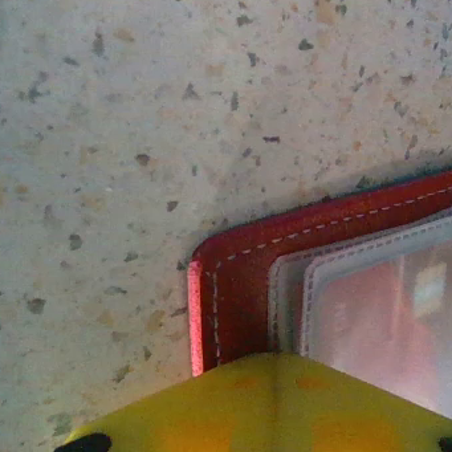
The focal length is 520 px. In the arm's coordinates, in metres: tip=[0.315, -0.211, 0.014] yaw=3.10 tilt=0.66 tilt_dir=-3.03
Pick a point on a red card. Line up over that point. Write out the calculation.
Red card: at (406, 318)
Spot straight below the gripper: (259, 367)
Gap right in the image ≈ 0.027 m
Gap up in the image ≈ 0.005 m
Image right, in the arm's axes = (cos(yaw), sin(yaw)) = (cos(3.10), sin(3.10)) = (-0.999, 0.042)
Image up, in the arm's axes = (-sin(yaw), cos(yaw)) = (-0.042, -0.999)
Move = gap right × image right + gap up × image up = 0.027 × (-0.999, 0.042) + 0.005 × (-0.042, -0.999) = (-0.027, -0.004) m
Goal = tip + move = (0.315, -0.211) + (-0.027, -0.004) = (0.288, -0.215) m
Distance to move = √((-0.027)² + (-0.004)²) = 0.027 m
Lined up to begin with (within 0.02 m)? 0.027 ≥ 0.02, so no
